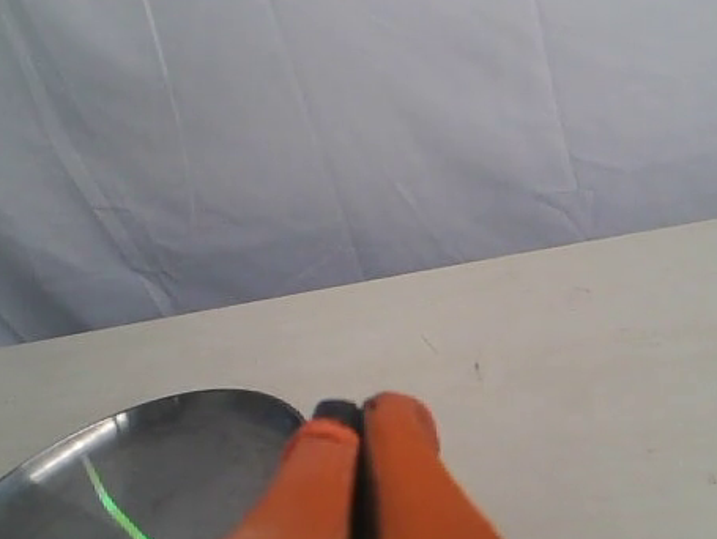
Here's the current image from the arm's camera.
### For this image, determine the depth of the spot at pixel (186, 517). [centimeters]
49.3cm

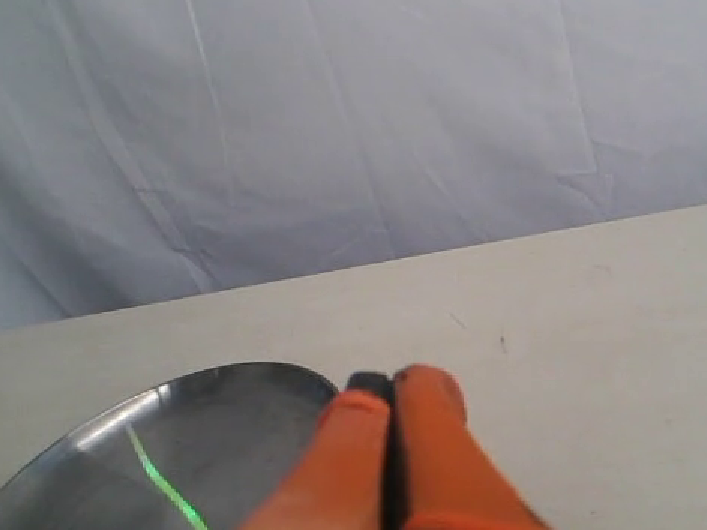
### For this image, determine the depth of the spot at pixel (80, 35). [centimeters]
87.9cm

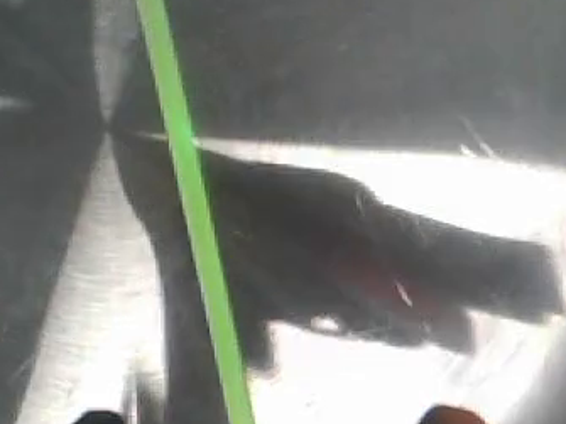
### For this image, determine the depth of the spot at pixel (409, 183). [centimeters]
17.6cm

